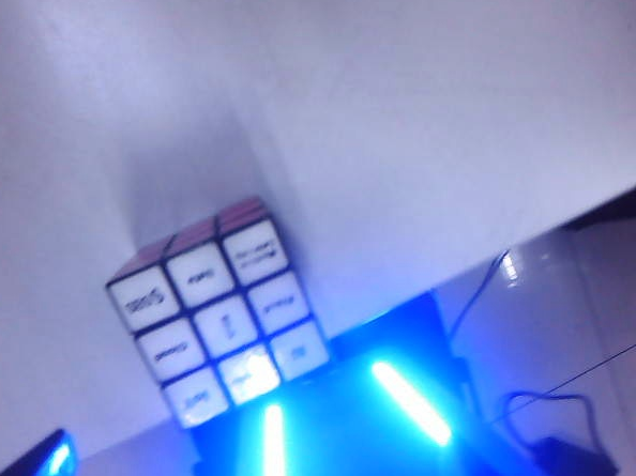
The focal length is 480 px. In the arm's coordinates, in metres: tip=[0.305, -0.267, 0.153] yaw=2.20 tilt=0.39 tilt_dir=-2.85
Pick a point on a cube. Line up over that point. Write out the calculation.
Cube: pixel (172, 351)
Where the gripper would land: (246, 325)
Offset right in the image ≈ -0.024 m
Offset up in the image ≈ -0.008 m
Image right, in the arm's axes = (cos(yaw), sin(yaw)) = (cos(2.20), sin(2.20)) = (-0.589, 0.808)
Image up, in the arm's axes = (-sin(yaw), cos(yaw)) = (-0.808, -0.589)
Move = offset right · image right + offset up · image up = -0.024 · (-0.589, 0.808) + (-0.008) · (-0.808, -0.589) = (0.021, -0.015) m
New position = tip + move = (0.305, -0.267) + (0.021, -0.015) = (0.326, -0.282) m
Length of the move = √(0.021² + (-0.015)²) = 0.026 m
Lined up already (within 0.02 m)? 0.026 ≥ 0.02, so no
